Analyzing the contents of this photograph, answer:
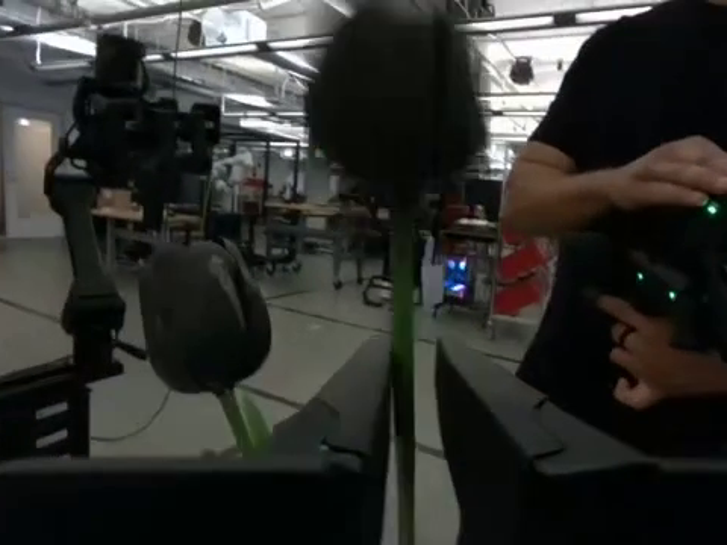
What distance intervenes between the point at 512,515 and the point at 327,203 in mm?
5395

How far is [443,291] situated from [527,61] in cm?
241.8

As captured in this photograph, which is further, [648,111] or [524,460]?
[648,111]

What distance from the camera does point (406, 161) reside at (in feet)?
0.289

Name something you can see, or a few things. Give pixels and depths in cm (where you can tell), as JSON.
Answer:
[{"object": "dark bud", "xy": [393, 91], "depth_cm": 8.6}, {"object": "person", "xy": [673, 197]}, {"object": "upright green stem", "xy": [405, 303]}]

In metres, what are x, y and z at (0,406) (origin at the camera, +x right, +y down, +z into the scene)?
(-0.517, 0.191, 0.700)

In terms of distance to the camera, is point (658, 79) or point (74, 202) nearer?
point (658, 79)

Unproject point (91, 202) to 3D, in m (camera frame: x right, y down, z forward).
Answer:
(-0.488, -0.126, 0.886)

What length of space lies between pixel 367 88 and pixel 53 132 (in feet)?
21.278

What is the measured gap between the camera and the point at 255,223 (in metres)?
5.276

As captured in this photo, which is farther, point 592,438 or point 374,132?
point 374,132

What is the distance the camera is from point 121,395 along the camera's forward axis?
2.750m

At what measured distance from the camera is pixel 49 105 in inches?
211.01

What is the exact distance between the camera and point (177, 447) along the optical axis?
2251 millimetres

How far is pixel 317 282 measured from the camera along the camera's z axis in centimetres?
543.2

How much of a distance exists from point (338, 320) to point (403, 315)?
428.7 centimetres

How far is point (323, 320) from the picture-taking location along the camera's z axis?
14.650ft

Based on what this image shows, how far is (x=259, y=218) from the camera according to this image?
5.275 meters
